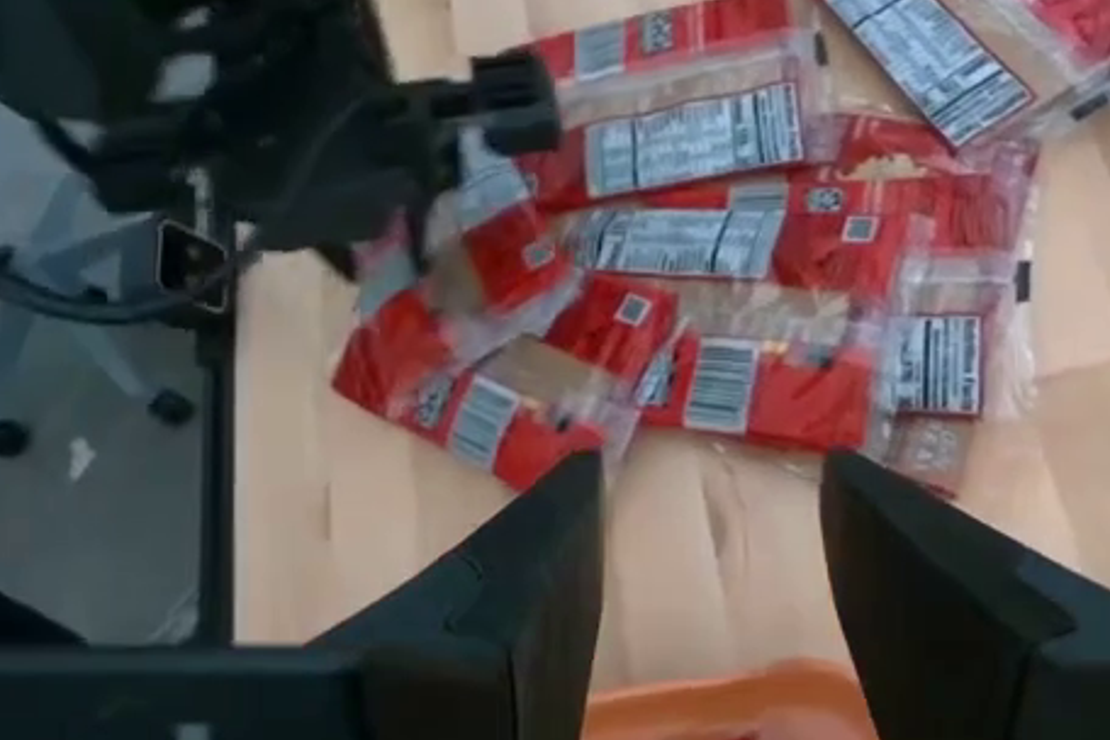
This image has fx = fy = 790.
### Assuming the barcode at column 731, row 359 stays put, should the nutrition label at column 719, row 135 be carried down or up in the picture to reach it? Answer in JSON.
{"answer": "down"}

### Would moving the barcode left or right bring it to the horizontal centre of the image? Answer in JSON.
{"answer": "left"}

